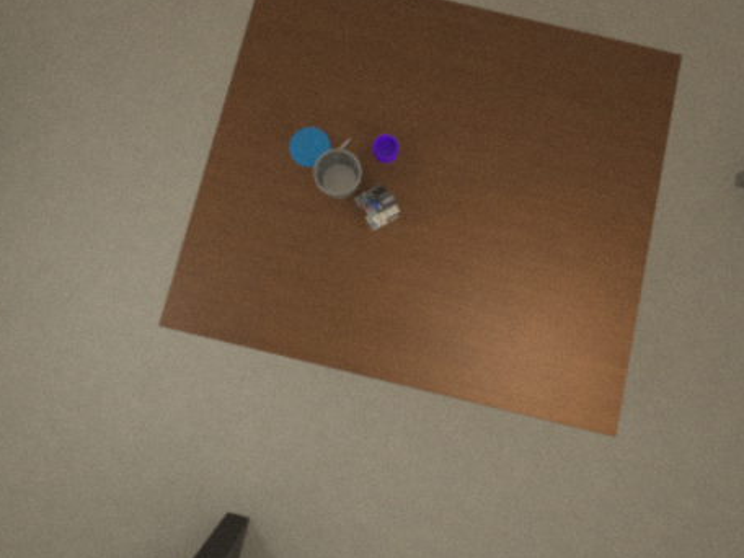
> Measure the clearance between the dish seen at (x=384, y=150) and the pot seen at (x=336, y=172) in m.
about 0.055 meters
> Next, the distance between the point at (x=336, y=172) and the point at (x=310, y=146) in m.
about 0.093 meters
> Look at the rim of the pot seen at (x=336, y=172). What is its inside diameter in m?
about 0.100 meters
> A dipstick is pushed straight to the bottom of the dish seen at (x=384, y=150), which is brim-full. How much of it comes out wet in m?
about 0.023 meters
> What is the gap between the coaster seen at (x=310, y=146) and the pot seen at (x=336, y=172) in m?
about 0.018 meters
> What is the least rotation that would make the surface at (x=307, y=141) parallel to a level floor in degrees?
about 0°
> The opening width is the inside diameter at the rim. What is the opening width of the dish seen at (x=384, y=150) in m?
about 0.053 meters
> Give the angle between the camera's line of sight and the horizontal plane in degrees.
about 85°
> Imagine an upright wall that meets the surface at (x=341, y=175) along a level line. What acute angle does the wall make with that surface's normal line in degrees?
about 1°
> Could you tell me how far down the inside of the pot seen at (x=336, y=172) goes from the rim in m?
about 0.066 meters
